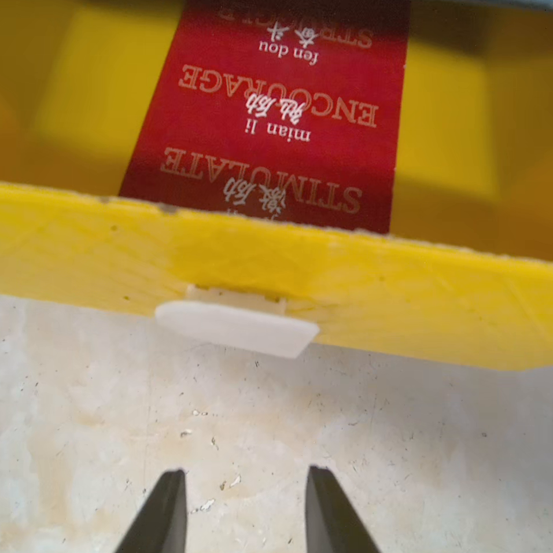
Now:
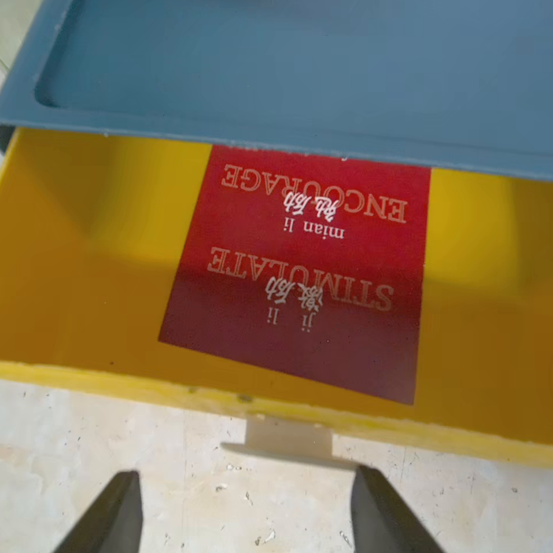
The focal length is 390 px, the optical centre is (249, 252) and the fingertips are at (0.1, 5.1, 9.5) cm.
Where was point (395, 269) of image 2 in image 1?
[364, 170]
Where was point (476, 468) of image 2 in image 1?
[446, 413]
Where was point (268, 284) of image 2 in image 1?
[226, 185]
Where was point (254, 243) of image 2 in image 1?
[213, 144]
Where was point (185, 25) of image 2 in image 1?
out of view
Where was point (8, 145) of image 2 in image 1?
out of view
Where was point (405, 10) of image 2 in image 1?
out of view
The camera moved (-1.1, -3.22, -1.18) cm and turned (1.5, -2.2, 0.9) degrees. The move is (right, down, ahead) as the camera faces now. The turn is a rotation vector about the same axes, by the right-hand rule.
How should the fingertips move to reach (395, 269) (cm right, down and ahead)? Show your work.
Same point in image 1: (364, 170)
Lens distortion: small
Corrected for the turn = (364, 170) rotated by (-1.5, 2.2, -0.9) degrees = (379, 178)
Parallax in y = 178 - 269 = -91 px
Pixels from centre = 178 - 252 = -74 px
Depth = (focal length × move down - pixels from centre × move ahead) / parallax = (390 × (-3.22) - (-74) × (-1.18)) / (-91) = (-1255.8 - 87.32) / (-91) = -1343.12 / (-91) = 14.8 cm
Right of the camera = (x - centre x) × depth / focal length = (395 - 249) × 14.8 / 390 = 5.5 cm
Down from the camera = (y - centre y) × depth / focal length = (269 - 252) × 14.8 / 390 = 0.6 cm
Offset = (right, down, depth) - fingertips = (5.5, 0.6, 14.8) - (0.1, 5.1, 9.5) = (5.4, -4.5, 5.3) cm
Between the fingers? no
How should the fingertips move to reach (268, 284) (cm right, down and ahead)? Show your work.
Same point in image 1: (226, 185)
Lens distortion: small
Corrected for the turn = (226, 185) rotated by (-1.5, 2.2, -0.9) degrees = (240, 196)
Parallax in y = 196 - 284 = -88 px
Pixels from centre = 196 - 252 = -56 px
Depth = (focal length × move down - pixels from centre × move ahead) / parallax = (390 × (-3.22) - (-56) × (-1.18)) / (-88) = (-1255.8 - 66.08) / (-88) = -1321.88 / (-88) = 15.0 cm
Right of the camera = (x - centre x) × depth / focal length = (268 - 249) × 15.0 / 390 = 0.7 cm
Down from the camera = (y - centre y) × depth / focal length = (284 - 252) × 15.0 / 390 = 1.2 cm
Offset = (right, down, depth) - fingertips = (0.7, 1.2, 15.0) - (0.1, 5.1, 9.5) = (0.6, -3.9, 5.5) cm
Between the fingers? no
